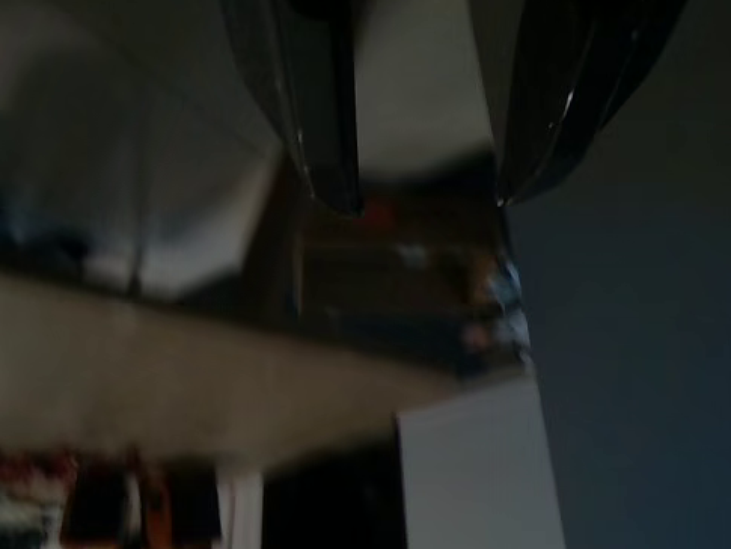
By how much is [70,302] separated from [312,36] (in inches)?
13.07

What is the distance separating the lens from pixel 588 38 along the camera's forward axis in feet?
0.229

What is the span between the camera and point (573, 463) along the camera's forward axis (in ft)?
1.573

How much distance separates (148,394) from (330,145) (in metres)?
0.461

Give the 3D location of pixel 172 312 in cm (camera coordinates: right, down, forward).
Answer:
(-11.8, 2.3, 36.8)

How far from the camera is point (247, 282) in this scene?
55.7 centimetres

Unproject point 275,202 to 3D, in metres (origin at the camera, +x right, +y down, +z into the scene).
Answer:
(-0.091, -0.071, 0.599)

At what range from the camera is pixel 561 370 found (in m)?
0.518

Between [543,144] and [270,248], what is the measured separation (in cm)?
49.7

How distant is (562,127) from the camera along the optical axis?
8.4 centimetres

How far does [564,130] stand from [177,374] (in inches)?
16.60

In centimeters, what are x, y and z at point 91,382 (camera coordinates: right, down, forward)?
(-21.4, 8.4, 46.8)

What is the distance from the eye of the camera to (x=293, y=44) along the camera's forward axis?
7.0 cm

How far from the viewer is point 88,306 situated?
1.170 feet

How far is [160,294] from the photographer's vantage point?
1.178ft

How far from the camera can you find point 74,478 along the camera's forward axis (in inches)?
27.51
